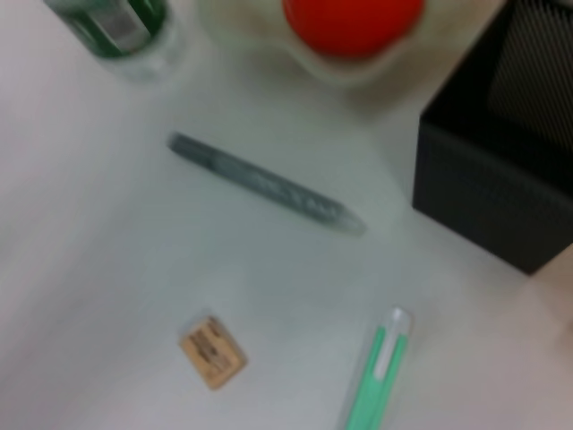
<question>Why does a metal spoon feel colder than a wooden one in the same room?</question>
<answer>Metal conducts heat away from your hand faster than wood does.</answer>
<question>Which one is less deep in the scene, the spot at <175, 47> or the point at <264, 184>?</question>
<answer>The point at <264, 184>.</answer>
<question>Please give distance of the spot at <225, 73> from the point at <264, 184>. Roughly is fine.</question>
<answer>3 in.</answer>
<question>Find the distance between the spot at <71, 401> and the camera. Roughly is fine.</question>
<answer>12 in.</answer>
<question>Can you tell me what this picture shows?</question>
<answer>It shows a pale tabletop with a dark pen-like item, a green and white item, a small tan block, a black mesh container, a bowl with something red in it, and part of a container with a green label.</answer>
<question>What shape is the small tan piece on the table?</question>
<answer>Roughly rectangular</answer>
